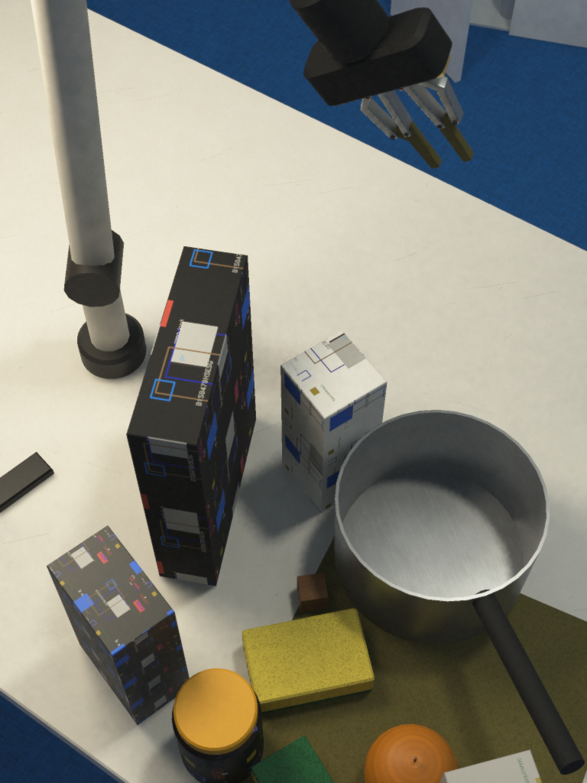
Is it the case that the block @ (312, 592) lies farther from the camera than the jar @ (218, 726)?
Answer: Yes.
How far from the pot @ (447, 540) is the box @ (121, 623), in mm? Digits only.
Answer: 382
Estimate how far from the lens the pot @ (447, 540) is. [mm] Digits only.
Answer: 1199
